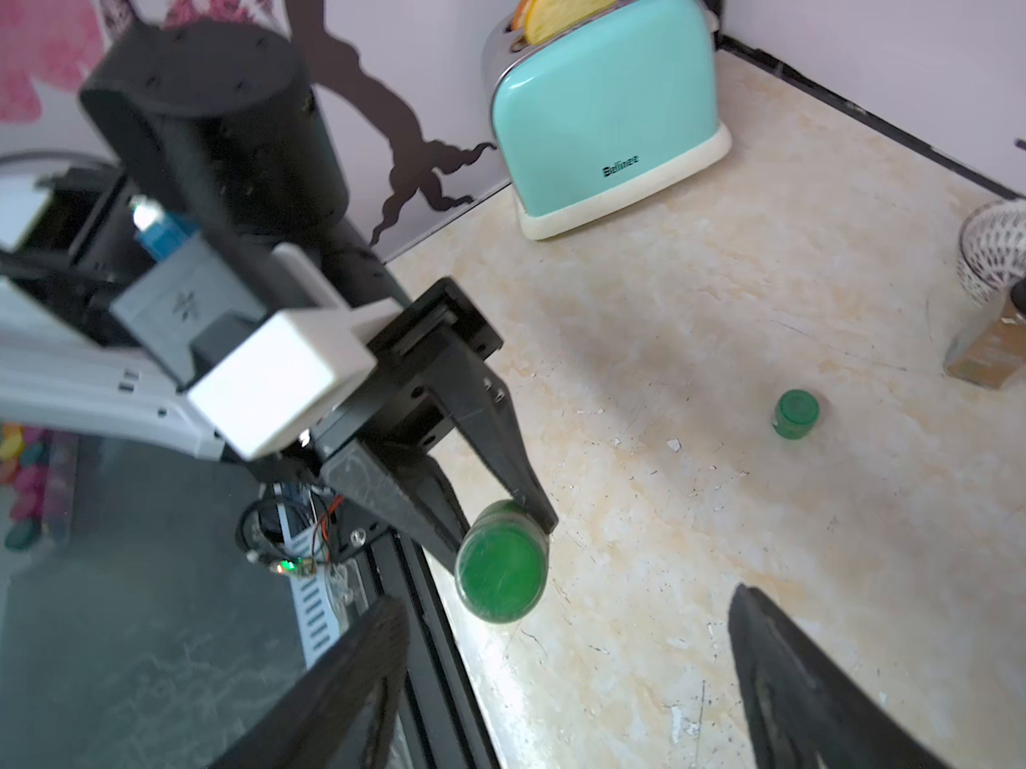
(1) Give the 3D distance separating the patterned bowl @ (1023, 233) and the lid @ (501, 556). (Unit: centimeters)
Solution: That's roughly 55.0 centimeters.
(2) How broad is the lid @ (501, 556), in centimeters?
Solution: It's about 3.2 centimeters across.
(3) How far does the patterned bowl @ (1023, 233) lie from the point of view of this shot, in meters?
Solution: Around 0.404 meters.
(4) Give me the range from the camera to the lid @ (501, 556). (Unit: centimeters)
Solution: That's 15.2 centimeters.
